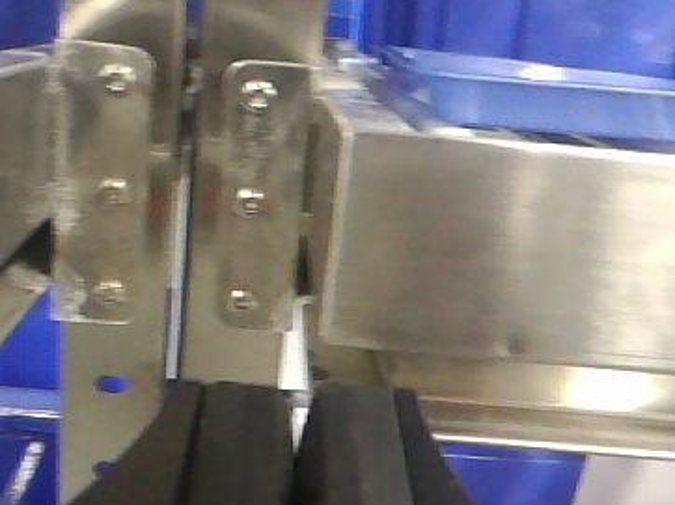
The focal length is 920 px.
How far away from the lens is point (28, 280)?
0.383 metres

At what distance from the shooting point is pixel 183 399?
0.369 ft

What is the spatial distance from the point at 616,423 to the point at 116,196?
0.210m

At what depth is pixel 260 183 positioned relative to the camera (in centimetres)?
37.4

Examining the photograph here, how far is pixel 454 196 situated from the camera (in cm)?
27.0

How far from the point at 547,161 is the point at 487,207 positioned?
0.84 inches

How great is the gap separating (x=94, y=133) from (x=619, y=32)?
52.5 centimetres

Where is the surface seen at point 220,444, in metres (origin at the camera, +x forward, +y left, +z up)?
(0.101, 0.013, -0.021)

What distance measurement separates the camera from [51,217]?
0.375 metres

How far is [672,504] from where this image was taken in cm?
92.2

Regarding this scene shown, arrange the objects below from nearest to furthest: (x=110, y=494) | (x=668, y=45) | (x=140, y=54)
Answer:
(x=110, y=494) → (x=140, y=54) → (x=668, y=45)

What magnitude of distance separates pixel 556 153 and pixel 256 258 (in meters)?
0.154

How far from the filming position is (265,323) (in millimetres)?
399

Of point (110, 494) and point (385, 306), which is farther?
point (385, 306)

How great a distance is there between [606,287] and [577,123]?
54mm

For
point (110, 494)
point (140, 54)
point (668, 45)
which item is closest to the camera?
point (110, 494)

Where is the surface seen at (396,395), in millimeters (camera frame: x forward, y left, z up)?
(115, -7, -18)

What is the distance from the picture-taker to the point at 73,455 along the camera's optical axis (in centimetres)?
44.9

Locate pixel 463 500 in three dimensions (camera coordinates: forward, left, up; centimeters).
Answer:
(9.5, -1.3, -2.5)

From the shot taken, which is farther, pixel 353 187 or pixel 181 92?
pixel 181 92

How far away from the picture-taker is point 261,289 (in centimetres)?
39.3

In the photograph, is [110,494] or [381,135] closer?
[110,494]
